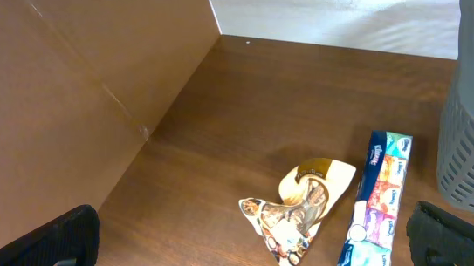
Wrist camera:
Approach-axis distance from fingertips to the beige snack packet at (313,185), please. Give it in cm. A rough figure will do. Leave out the unit.
Answer:
34
Is the target, the beige snack packet at (313,185), left or right of where the fingers are?
Answer:
right
